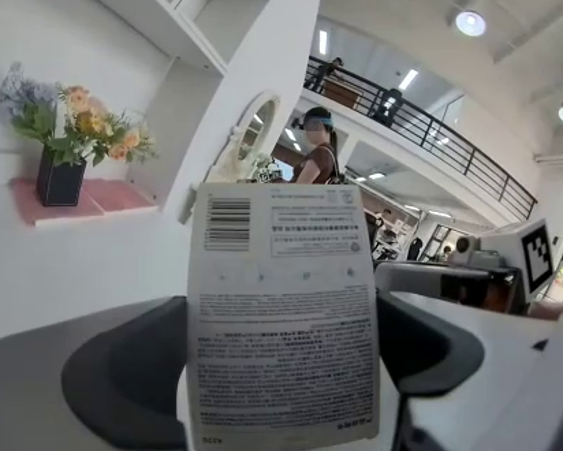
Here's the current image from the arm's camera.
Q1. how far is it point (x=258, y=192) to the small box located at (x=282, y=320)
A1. about 6.1 centimetres

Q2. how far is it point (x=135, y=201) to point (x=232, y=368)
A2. about 69.6 centimetres

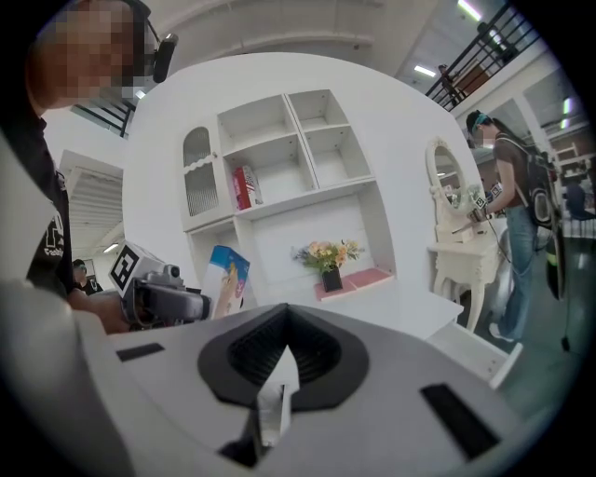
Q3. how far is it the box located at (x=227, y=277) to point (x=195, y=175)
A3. about 73.4 centimetres

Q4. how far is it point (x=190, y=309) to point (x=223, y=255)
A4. about 6.4 centimetres

